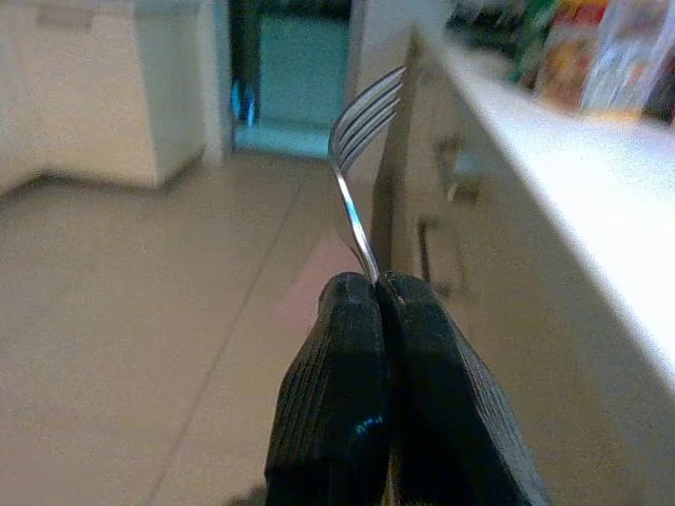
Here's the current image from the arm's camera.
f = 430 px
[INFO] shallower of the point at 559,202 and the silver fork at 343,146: silver fork at 343,146
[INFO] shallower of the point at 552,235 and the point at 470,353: point at 470,353
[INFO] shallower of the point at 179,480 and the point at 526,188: point at 526,188
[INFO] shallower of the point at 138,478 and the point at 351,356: point at 351,356
